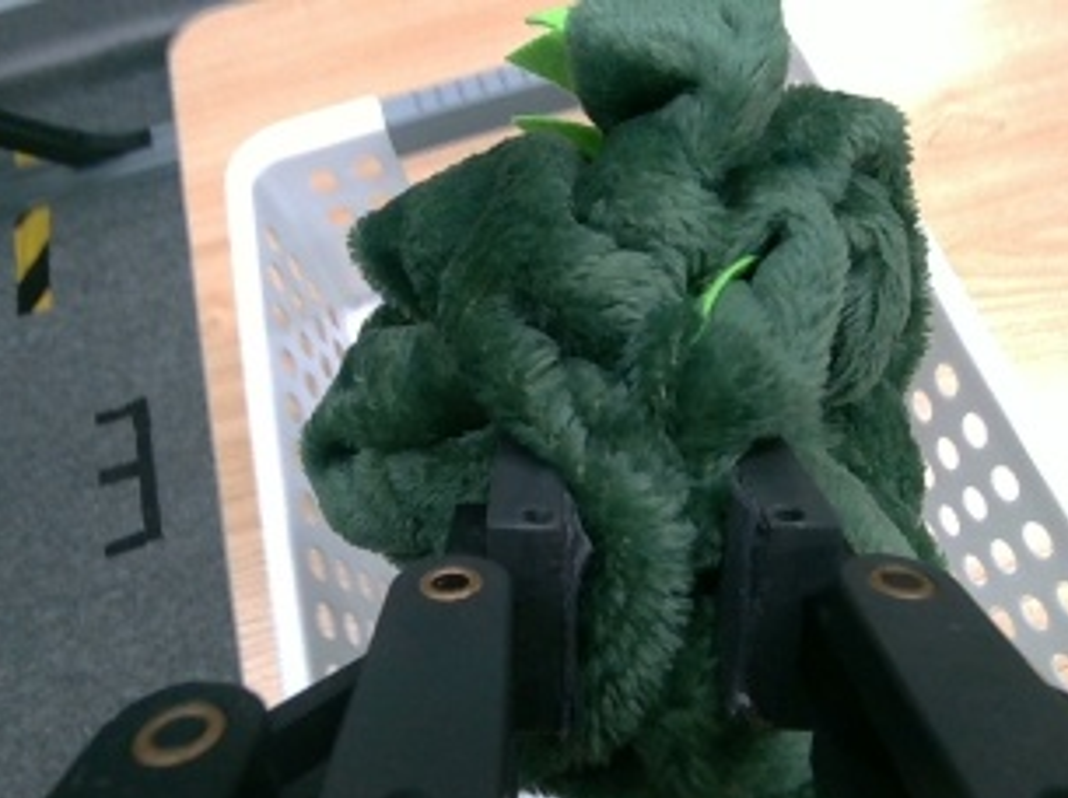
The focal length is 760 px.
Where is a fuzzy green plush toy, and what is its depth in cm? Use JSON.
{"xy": [646, 278], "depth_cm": 8.3}
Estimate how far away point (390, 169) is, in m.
0.230
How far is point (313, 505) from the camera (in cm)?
18.7
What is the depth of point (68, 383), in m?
0.999
